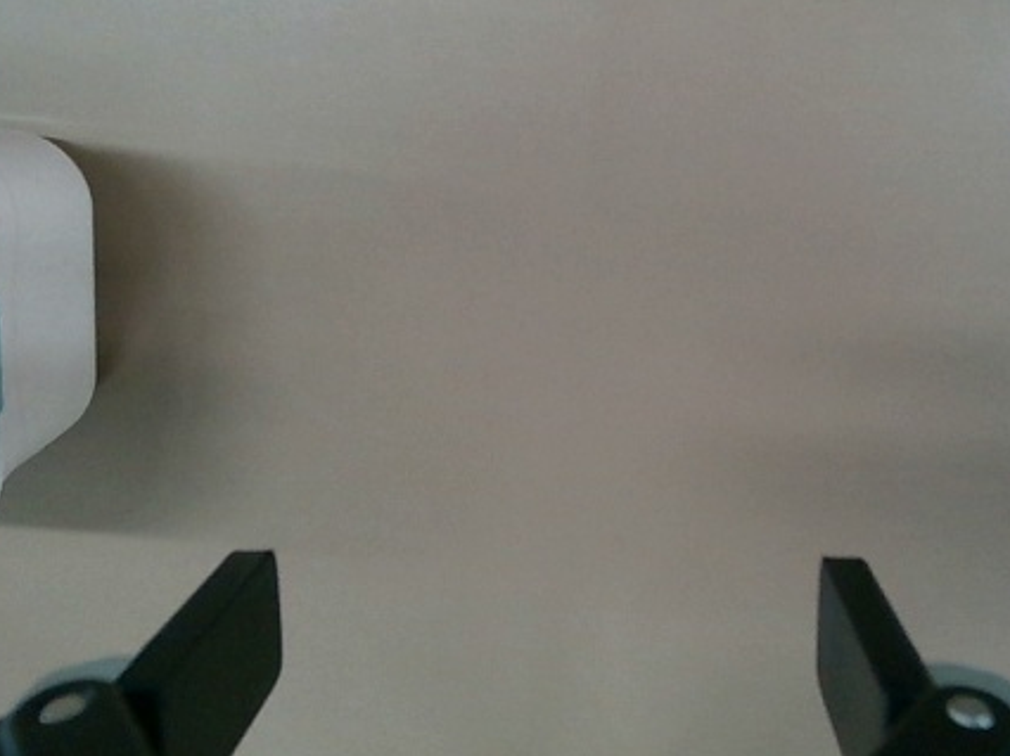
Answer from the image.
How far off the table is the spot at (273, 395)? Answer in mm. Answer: About 0 millimetres
